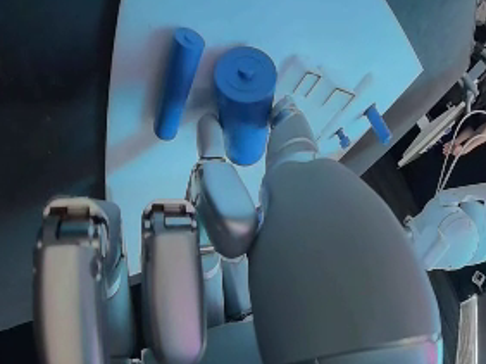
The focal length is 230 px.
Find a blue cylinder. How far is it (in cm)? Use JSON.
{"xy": [186, 50], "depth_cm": 8.8}
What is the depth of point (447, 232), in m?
0.286
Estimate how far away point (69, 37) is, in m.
0.068
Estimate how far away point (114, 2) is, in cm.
7.0
